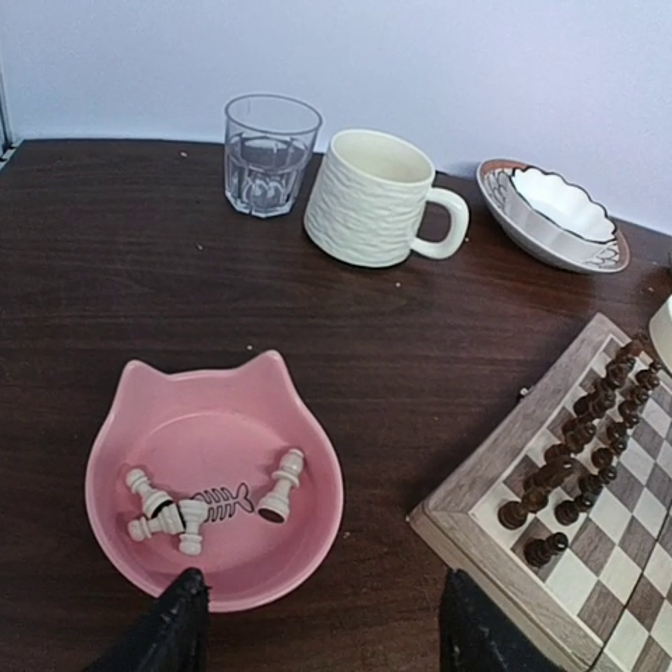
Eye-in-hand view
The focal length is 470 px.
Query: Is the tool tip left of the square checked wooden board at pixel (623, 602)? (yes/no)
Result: yes
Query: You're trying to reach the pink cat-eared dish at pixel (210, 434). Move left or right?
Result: left
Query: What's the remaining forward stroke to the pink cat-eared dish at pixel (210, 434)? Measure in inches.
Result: 6.1 inches
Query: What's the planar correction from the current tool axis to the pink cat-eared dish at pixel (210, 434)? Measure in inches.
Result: left 2.6 inches; down 2.6 inches
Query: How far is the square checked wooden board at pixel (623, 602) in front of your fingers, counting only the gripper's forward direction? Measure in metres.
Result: 0.075 metres
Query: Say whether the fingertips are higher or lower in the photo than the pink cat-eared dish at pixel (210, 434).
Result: lower
